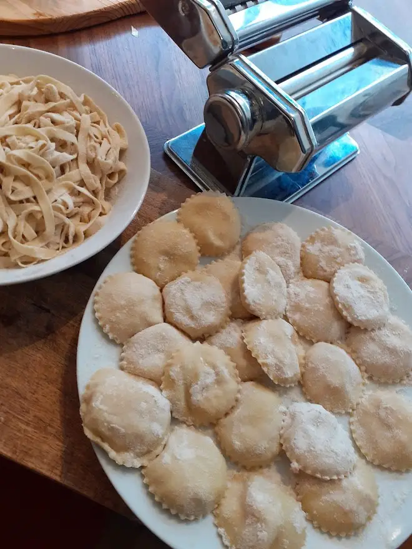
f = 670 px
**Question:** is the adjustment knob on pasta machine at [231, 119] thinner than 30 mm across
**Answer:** Nope.

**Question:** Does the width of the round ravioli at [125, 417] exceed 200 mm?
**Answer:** Nope.

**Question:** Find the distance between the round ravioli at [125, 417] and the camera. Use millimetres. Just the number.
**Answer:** 443

